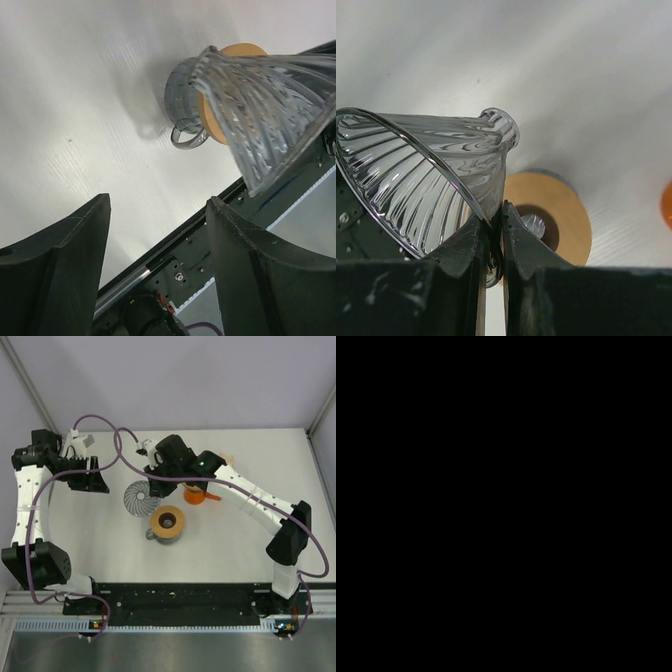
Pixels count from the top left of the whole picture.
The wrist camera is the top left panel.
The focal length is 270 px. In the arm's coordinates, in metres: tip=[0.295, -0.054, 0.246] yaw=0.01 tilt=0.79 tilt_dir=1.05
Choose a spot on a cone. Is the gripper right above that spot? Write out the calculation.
Cone: at (270, 92)
Spot straight below the gripper: (76, 150)
Gap right in the picture ~ 0.064 m
Gap up in the picture ~ 0.059 m
Picture right, in the arm's axes = (cos(yaw), sin(yaw)) = (cos(0.01), sin(0.01)) = (1.000, 0.010)
Picture up, in the arm's axes = (-sin(yaw), cos(yaw)) = (-0.010, 1.000)
Move = gap right * picture right + gap up * picture up = 0.064 * (1.000, 0.010) + 0.059 * (-0.010, 1.000) = (0.063, 0.060) m
Target = tip + move = (0.295, -0.054) + (0.063, 0.060) = (0.358, 0.006) m
Distance to move = sqrt(0.063**2 + 0.060**2) = 0.087 m
Lined up (within 0.02 m)? 0.087 >= 0.02, so no
